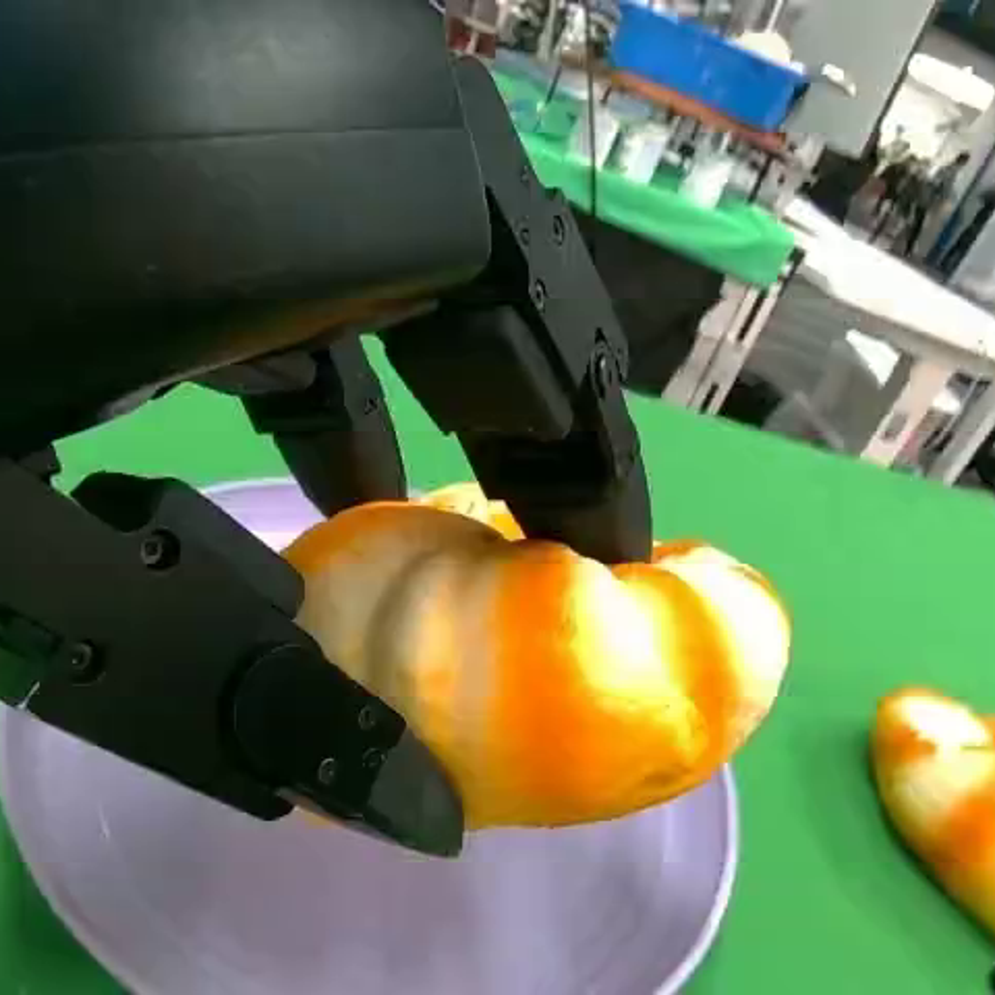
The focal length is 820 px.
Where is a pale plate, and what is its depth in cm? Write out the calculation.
Pixel: (104, 873)
Edges: (18, 846), (724, 906)
Size in pixels = √((724 - 18)² + (906 - 846)²) = 709 px
Actual size ≈ 15.9 cm
Distance = focal length × actual size / size in pixels = 820 × 15.9 / 709 = 18.4 cm
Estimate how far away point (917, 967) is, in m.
0.237
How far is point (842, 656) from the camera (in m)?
0.369
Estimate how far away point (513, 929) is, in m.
0.199
